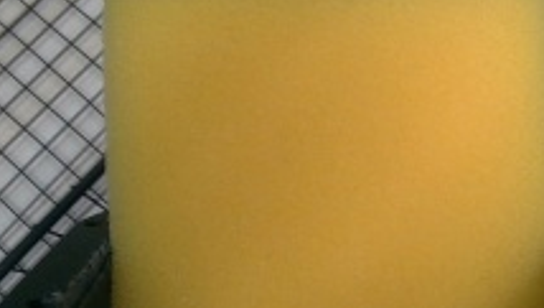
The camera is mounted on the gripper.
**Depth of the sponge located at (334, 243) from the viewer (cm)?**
The camera is 7.0 centimetres from the sponge located at (334, 243).

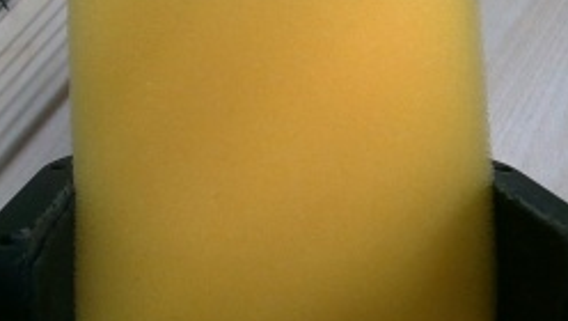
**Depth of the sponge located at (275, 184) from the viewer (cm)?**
The camera is 7.1 centimetres from the sponge located at (275, 184).

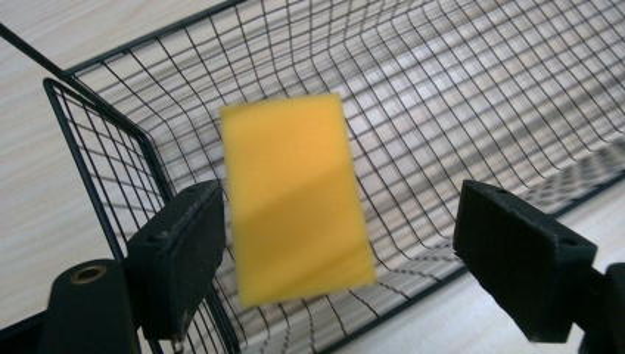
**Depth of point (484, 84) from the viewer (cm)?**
The camera is 21.9 centimetres from point (484, 84).

